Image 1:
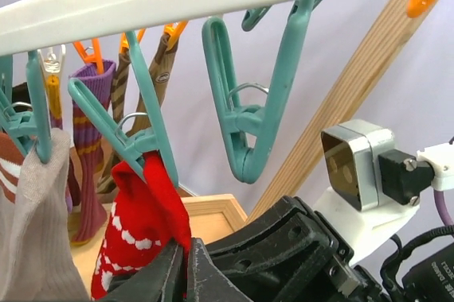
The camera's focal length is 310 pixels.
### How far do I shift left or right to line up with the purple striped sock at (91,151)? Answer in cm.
Left 14.4 cm.

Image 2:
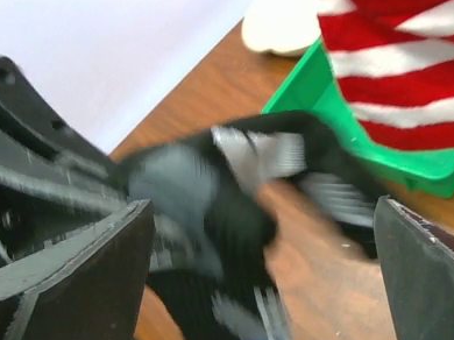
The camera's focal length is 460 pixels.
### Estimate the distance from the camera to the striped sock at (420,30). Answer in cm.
17.9 cm.

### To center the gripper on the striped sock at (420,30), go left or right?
Right.

